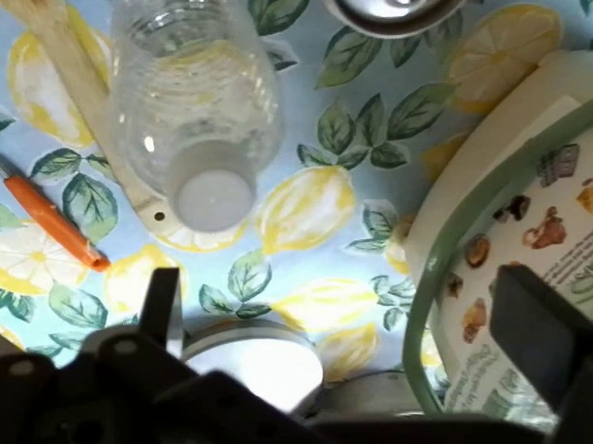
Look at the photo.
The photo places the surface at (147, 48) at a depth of 0.205 meters.
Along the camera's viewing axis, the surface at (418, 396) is 0.429 meters out.
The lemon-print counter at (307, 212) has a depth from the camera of 0.446 meters.
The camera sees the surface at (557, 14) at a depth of 0.390 meters.
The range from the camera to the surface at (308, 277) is 0.494 meters.
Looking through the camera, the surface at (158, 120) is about 0.183 meters away.
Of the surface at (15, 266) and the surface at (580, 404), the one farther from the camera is the surface at (15, 266).
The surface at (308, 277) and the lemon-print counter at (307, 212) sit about 0.073 meters from each other.
